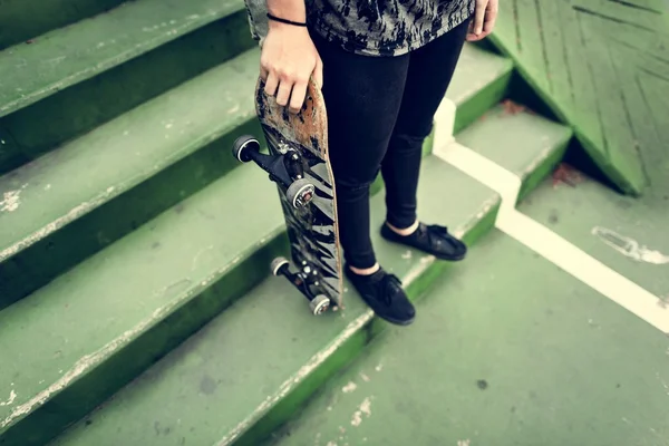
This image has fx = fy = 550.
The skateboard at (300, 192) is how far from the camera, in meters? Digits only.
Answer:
1.35
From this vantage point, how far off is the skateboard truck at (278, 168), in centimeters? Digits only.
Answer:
138
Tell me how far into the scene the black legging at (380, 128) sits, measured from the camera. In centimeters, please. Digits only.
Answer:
136
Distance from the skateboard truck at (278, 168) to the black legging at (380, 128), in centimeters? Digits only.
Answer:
28
